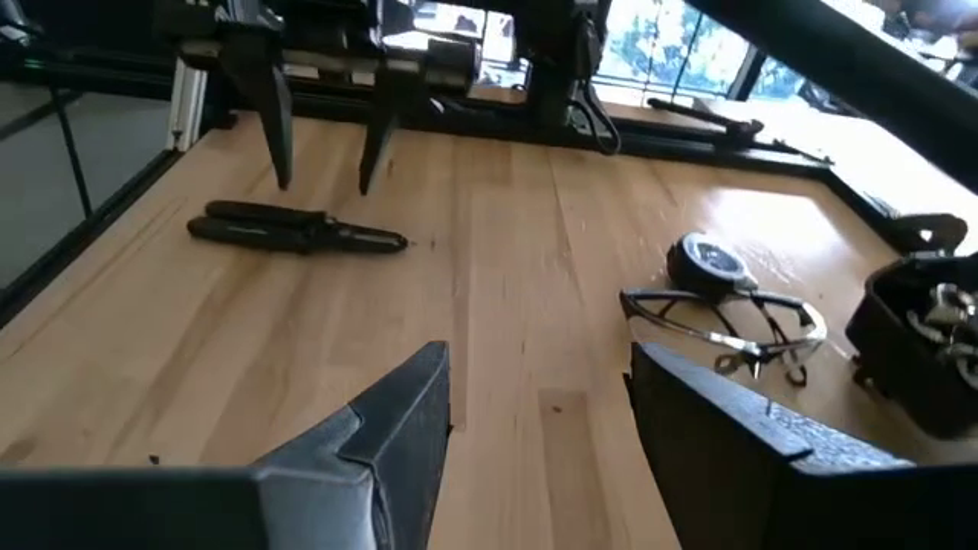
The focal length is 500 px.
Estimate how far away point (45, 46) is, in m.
0.536
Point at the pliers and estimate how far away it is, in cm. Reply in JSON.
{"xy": [246, 223], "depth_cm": 38.0}
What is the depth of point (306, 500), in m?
0.043
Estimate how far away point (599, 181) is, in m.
0.541
